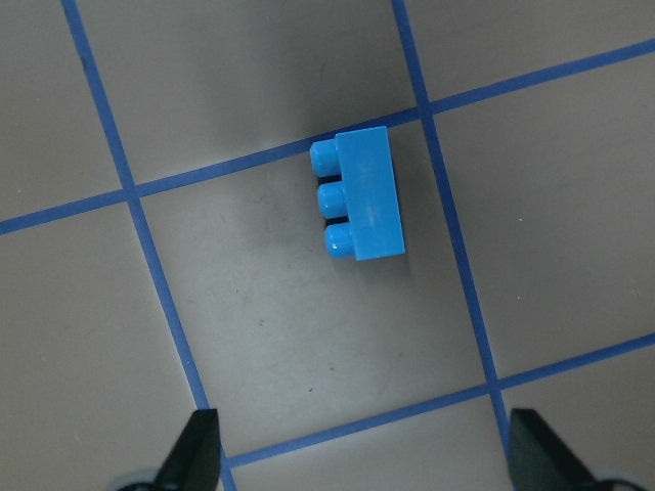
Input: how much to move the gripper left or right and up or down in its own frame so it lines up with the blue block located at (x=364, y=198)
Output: 12 mm right, then 71 mm up
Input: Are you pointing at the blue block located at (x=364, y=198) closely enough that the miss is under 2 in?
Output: no
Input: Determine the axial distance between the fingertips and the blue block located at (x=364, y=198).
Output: 200 mm
